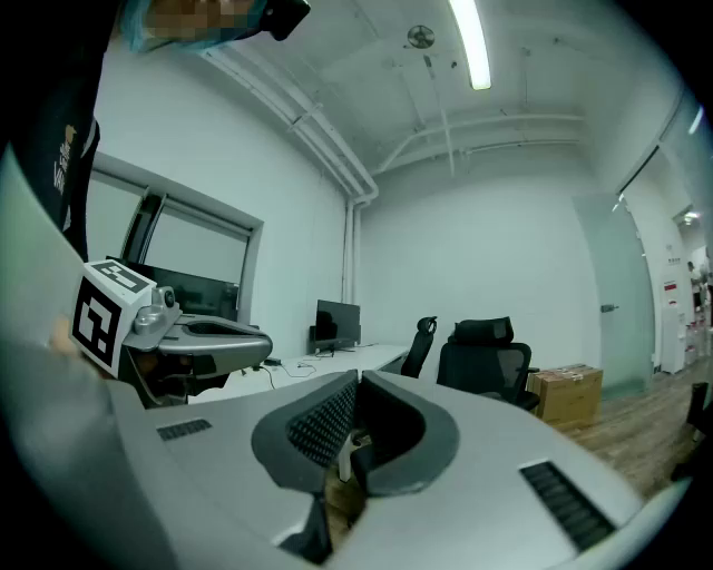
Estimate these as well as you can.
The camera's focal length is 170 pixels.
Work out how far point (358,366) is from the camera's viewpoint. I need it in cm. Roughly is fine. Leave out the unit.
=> 110
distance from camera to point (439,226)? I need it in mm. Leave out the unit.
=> 2049
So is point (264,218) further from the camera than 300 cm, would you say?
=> no
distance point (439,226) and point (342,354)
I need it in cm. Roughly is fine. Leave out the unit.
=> 196
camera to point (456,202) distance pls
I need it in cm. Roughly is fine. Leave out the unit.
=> 200
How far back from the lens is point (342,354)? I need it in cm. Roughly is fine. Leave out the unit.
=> 147
